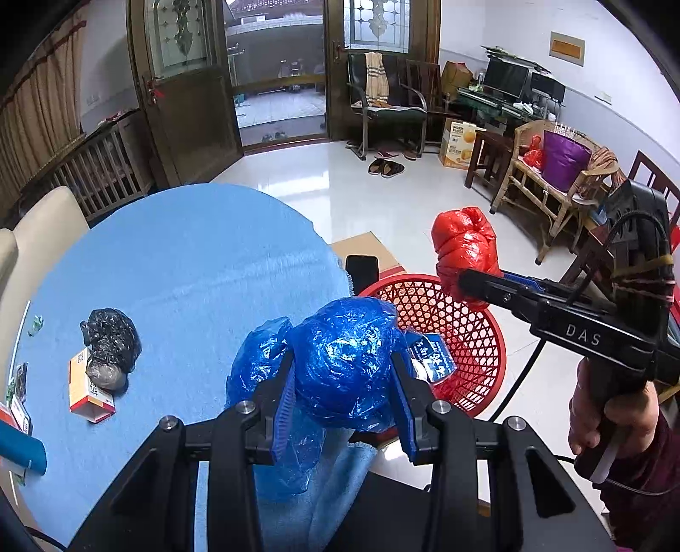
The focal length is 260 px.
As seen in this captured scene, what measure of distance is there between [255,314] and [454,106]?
2.819m

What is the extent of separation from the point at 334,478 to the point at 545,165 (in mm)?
1666

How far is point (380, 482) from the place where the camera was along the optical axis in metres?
0.227

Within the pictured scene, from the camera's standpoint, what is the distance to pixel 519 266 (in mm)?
1172

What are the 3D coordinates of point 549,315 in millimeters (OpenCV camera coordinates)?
(116, 13, 109)

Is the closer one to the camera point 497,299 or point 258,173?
point 497,299

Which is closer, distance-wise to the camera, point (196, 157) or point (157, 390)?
point (157, 390)

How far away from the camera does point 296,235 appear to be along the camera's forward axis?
0.402 m

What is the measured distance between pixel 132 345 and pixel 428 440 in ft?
1.109

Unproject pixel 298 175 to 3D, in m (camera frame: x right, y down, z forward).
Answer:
(-0.304, -0.894, 1.844)

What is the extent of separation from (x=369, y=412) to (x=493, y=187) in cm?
184.0

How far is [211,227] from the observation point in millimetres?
428

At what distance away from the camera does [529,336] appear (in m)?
0.901

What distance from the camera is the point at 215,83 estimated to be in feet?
4.797

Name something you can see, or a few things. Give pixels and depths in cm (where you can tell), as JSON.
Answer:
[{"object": "red basket", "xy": [476, 336]}, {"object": "small box", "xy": [87, 393]}, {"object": "blue trash bag", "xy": [344, 361], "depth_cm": 10.4}]

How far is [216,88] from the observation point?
1506mm

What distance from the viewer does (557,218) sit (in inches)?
38.29

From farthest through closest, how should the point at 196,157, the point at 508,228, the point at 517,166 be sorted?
the point at 196,157 → the point at 508,228 → the point at 517,166
